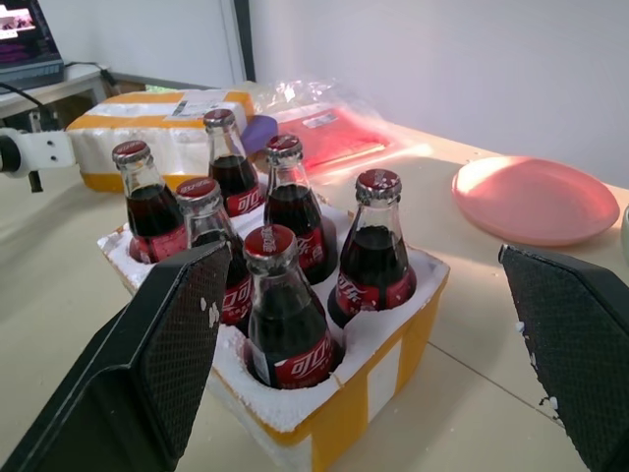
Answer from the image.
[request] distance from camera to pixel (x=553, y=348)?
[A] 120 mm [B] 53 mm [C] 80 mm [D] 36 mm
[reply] C
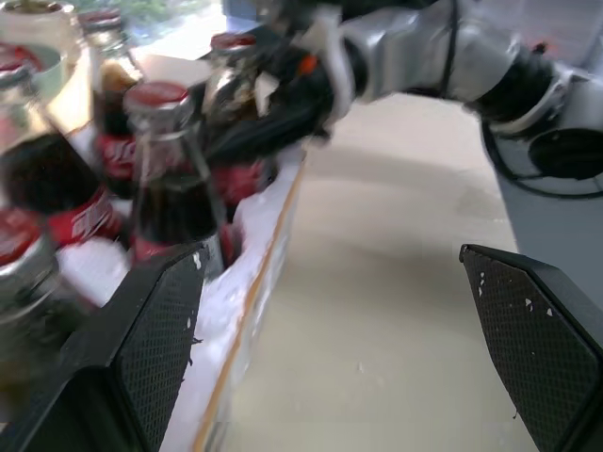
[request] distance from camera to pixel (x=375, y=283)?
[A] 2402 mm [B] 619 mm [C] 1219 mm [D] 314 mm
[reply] D
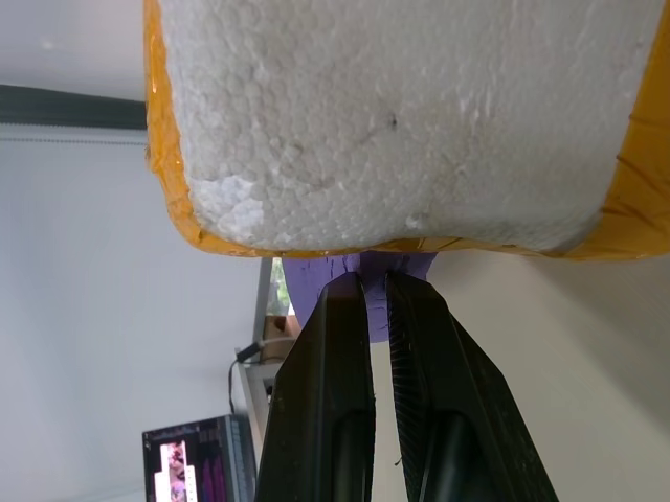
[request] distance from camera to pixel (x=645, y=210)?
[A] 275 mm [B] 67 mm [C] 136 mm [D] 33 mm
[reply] B
